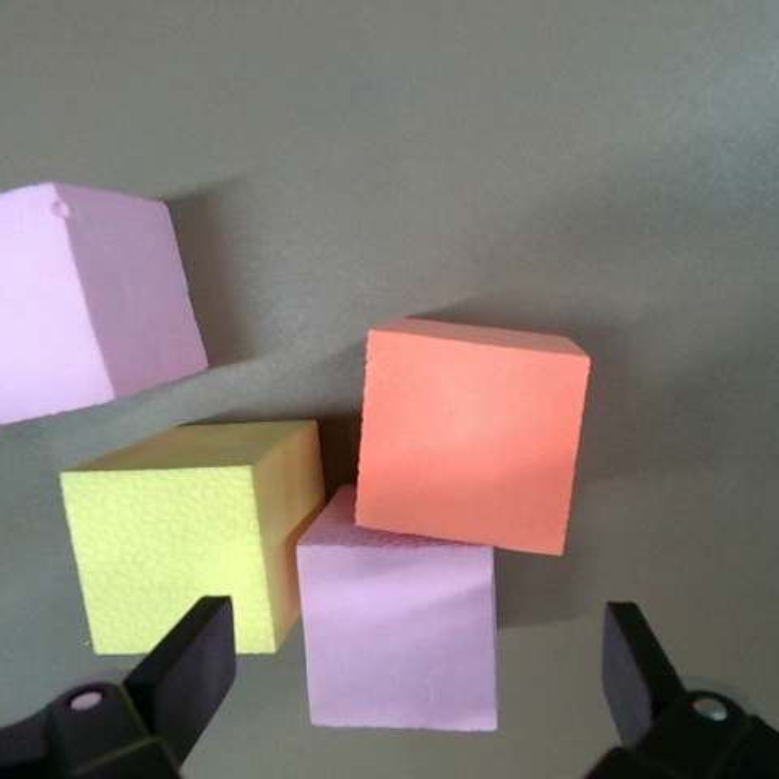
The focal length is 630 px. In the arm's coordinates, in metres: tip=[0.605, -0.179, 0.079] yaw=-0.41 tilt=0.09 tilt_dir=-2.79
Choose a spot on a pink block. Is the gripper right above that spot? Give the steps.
Pink block: at (398, 607)
Spot straight below the gripper: (430, 589)
Error right in the picture ≈ -0.010 m
Error up in the picture ≈ -0.007 m
Picture right, in the arm's axes = (cos(yaw), sin(yaw)) = (cos(-0.41), sin(-0.41)) = (0.917, -0.399)
Picture up, in the arm's axes = (-sin(yaw), cos(yaw)) = (0.399, 0.917)
Move = error right · picture right + error up · picture up = -0.010 · (0.917, -0.399) + (-0.007) · (0.399, 0.917) = (-0.012, -0.002) m
Target = tip + move = (0.605, -0.179) + (-0.012, -0.002) = (0.593, -0.181) m
Distance to move = √((-0.012)² + (-0.002)²) = 0.012 m
Lined up (within 0.02 m)? 0.012 < 0.02, so yes
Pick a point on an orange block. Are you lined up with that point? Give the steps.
Orange block: at (471, 434)
Spot straight below the gripper: (430, 589)
Error right in the picture ≈ 0.013 m
Error up in the picture ≈ 0.048 m
Picture right, in the arm's axes = (cos(yaw), sin(yaw)) = (cos(-0.41), sin(-0.41)) = (0.917, -0.399)
Picture up, in the arm's axes = (-sin(yaw), cos(yaw)) = (0.399, 0.917)
Move = error right · picture right + error up · picture up = 0.013 · (0.917, -0.399) + 0.048 · (0.399, 0.917) = (0.031, 0.039) m
Target = tip + move = (0.605, -0.179) + (0.031, 0.039) = (0.636, -0.140) m
Distance to move = √(0.031² + 0.039²) = 0.050 m
Lined up (within 0.02 m)? 0.050 ≥ 0.02, so no
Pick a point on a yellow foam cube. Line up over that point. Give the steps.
Yellow foam cube: at (192, 512)
Spot straight below the gripper: (430, 589)
Error right in the picture ≈ -0.071 m
Error up in the picture ≈ 0.025 m
Picture right, in the arm's axes = (cos(yaw), sin(yaw)) = (cos(-0.41), sin(-0.41)) = (0.917, -0.399)
Picture up, in the arm's axes = (-sin(yaw), cos(yaw)) = (0.399, 0.917)
Move = error right · picture right + error up · picture up = -0.071 · (0.917, -0.399) + 0.025 · (0.399, 0.917) = (-0.055, 0.051) m
Target = tip + move = (0.605, -0.179) + (-0.055, 0.051) = (0.550, -0.128) m
Distance to move = √((-0.055)² + 0.051²) = 0.075 m
Lined up before the move (within 0.02 m)? 0.075 ≥ 0.02, so no
